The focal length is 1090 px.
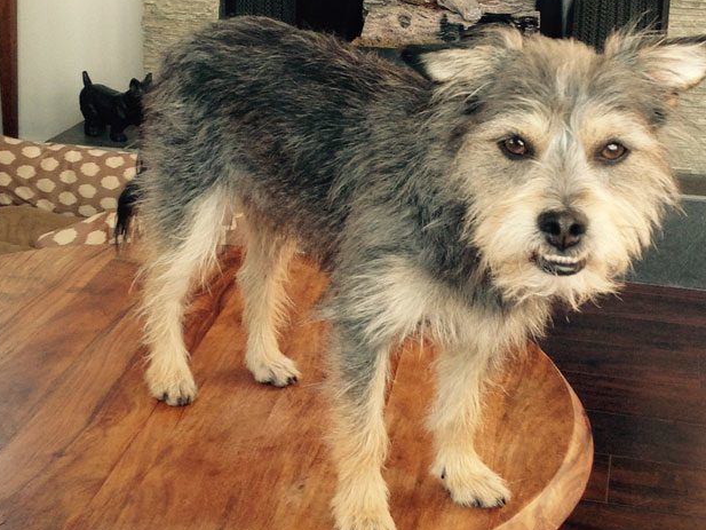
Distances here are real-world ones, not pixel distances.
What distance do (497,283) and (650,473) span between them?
1.26m

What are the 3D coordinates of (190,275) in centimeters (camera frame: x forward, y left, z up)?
(171, 25, -2)

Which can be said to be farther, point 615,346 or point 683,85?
point 615,346

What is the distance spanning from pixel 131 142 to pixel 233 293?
176 cm

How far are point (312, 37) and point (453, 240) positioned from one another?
18.0 inches

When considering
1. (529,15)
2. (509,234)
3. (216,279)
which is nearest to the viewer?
(509,234)

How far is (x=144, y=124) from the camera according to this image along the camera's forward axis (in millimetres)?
1768

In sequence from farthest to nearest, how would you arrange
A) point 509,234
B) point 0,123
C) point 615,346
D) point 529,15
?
1. point 0,123
2. point 529,15
3. point 615,346
4. point 509,234

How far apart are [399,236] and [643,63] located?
0.36 m

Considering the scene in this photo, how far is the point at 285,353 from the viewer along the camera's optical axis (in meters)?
1.84

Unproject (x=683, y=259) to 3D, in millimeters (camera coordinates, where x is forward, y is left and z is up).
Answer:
(3183, -967, 17)

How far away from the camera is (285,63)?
1.57 meters

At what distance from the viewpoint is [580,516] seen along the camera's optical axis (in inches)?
88.0

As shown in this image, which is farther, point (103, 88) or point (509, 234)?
point (103, 88)

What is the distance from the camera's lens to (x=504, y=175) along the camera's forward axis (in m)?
1.26

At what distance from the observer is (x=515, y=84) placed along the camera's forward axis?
49.2 inches

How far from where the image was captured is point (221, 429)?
5.26 ft

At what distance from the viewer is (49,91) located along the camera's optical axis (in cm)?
406

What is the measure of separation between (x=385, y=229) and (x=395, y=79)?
0.24 meters

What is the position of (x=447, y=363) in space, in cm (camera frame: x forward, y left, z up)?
(151, -13, -14)

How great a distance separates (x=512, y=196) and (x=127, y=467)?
654mm

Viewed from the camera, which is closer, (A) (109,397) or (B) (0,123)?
(A) (109,397)

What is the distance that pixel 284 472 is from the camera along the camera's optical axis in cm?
150
